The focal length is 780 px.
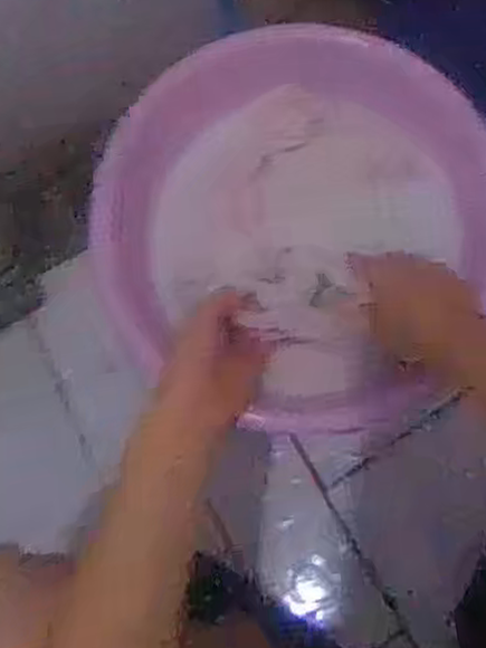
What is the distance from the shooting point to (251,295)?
0.647 m

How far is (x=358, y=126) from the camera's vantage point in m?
0.708

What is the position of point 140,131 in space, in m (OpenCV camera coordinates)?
(-0.089, -0.167, 0.662)

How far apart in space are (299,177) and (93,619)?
38.0 cm

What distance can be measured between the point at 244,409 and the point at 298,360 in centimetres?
5.7

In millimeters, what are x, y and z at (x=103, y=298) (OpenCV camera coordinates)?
(-115, -25, 671)

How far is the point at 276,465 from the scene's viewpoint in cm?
59.1

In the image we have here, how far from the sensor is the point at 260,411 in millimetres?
606

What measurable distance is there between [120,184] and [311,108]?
18.8cm

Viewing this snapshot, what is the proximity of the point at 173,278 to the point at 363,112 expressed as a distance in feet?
0.770

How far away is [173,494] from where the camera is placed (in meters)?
0.583

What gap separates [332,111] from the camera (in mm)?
702

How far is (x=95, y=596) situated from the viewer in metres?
0.556

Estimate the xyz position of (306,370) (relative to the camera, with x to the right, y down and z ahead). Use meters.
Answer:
(0.050, 0.032, 0.616)

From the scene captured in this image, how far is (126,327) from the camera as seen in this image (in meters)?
0.678

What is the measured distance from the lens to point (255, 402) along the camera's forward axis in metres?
0.611
